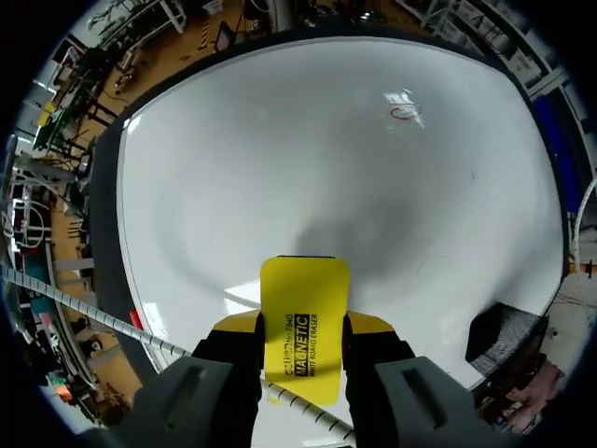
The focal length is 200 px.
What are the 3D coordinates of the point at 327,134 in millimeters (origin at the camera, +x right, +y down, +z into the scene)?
(23, -89, 171)

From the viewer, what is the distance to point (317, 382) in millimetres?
88

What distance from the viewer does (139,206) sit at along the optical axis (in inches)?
7.05

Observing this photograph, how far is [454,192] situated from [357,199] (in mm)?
115

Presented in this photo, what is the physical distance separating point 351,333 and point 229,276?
0.129 meters

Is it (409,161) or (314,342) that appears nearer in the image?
(314,342)

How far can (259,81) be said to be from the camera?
17.8 cm

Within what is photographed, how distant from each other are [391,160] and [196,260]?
0.700ft

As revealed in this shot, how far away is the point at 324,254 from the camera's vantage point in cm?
16.7

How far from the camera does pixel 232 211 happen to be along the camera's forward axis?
0.172m

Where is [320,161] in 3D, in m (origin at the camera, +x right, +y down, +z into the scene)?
(0.015, -0.061, 0.170)

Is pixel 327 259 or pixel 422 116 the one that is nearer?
pixel 327 259

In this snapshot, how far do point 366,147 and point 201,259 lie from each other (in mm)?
191

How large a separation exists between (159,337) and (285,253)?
0.202 metres

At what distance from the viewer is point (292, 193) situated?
17.0 centimetres

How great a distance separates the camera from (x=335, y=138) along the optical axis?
0.560ft

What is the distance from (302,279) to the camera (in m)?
0.098

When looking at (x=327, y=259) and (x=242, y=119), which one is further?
(x=242, y=119)

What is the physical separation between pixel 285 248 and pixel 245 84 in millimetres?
195

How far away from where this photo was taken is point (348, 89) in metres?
0.173

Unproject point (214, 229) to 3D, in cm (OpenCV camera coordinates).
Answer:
(-8.4, 0.0, 17.2)
